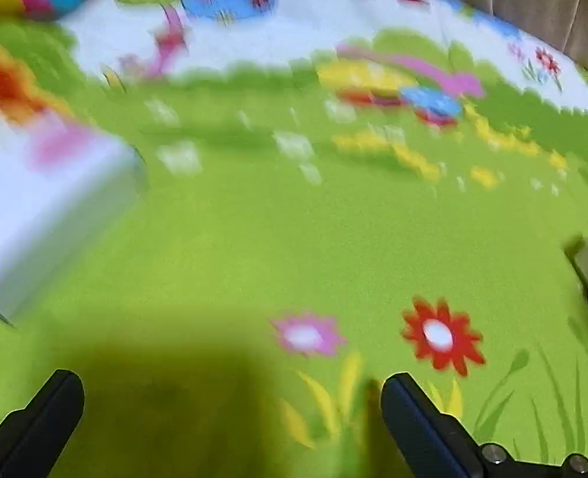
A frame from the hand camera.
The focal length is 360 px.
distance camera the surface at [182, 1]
approximately 12.0 in

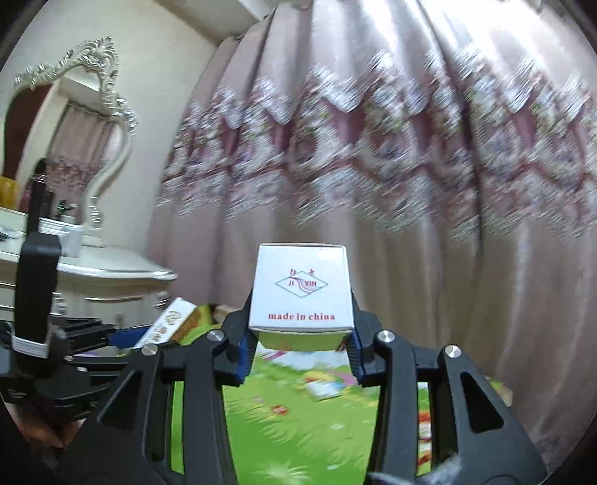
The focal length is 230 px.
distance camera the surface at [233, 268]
approximately 32.1 in

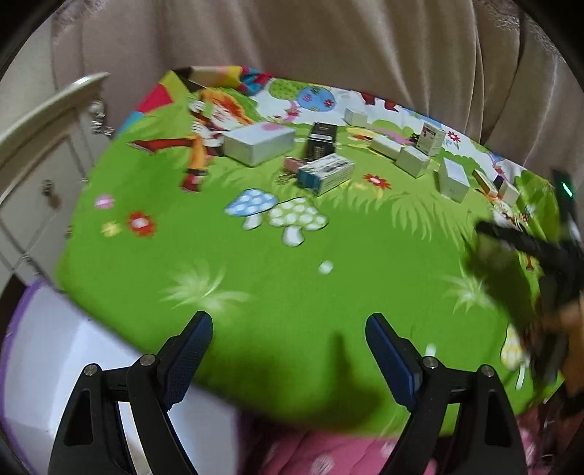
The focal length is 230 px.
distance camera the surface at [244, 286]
approximately 6.6 in

